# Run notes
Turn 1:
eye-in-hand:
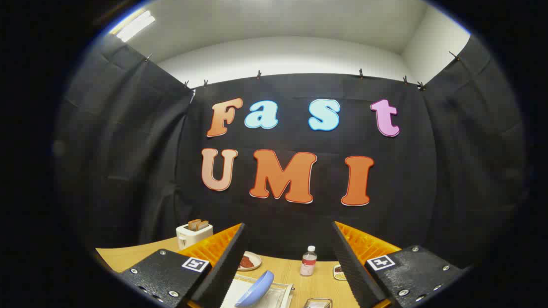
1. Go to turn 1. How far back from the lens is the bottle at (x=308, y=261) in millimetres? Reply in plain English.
Looking through the camera, the bottle at (x=308, y=261) is about 477 mm away.
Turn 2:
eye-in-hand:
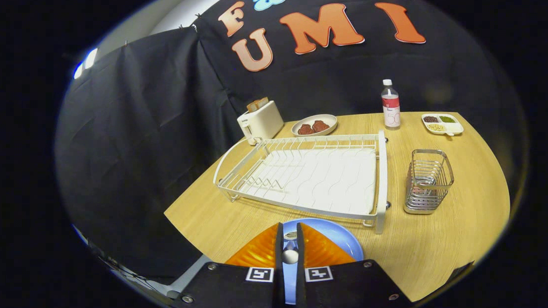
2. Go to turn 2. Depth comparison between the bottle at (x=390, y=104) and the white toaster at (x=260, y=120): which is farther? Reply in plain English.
Given the bottle at (x=390, y=104) and the white toaster at (x=260, y=120), the farther one from the lens is the white toaster.
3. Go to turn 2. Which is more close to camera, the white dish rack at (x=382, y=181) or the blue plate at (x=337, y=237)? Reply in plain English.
The nearer to the camera, of the white dish rack at (x=382, y=181) and the blue plate at (x=337, y=237), is the white dish rack.
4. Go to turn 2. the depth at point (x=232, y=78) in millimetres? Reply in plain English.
The range from the camera to point (x=232, y=78) is 953 mm.
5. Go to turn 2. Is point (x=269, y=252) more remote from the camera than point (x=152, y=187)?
no
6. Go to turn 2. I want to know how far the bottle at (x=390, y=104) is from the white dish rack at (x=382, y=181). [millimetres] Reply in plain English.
The actual distance between the bottle at (x=390, y=104) and the white dish rack at (x=382, y=181) is close to 373 mm.
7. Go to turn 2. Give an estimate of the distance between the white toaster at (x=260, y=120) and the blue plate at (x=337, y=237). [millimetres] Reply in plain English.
The direct distance between the white toaster at (x=260, y=120) and the blue plate at (x=337, y=237) works out to 548 mm.
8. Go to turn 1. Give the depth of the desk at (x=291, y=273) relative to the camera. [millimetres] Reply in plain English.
Relative to the camera, the desk at (x=291, y=273) sits at a depth of 504 mm.
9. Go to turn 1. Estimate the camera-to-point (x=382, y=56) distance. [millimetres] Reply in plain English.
The distance from the camera to point (x=382, y=56) is 1276 mm.
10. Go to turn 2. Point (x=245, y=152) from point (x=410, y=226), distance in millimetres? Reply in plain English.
Measured in 3D, the distance from point (x=245, y=152) to point (x=410, y=226) is 659 mm.
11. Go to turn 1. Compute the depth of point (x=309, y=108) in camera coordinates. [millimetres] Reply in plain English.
The camera is separated from point (x=309, y=108) by 909 mm.
